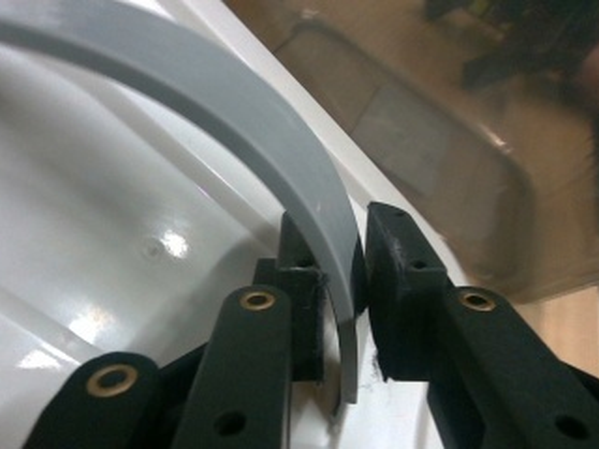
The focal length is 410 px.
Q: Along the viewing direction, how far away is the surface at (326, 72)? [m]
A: Roughly 0.227 metres.
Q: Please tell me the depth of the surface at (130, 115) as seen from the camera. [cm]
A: Roughly 14.0 centimetres.
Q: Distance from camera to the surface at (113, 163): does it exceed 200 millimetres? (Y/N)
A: N.
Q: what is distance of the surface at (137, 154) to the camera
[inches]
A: Roughly 5.3 inches.
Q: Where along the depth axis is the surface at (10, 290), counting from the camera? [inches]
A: Roughly 3.8 inches.
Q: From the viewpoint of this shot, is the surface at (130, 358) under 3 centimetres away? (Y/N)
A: N.
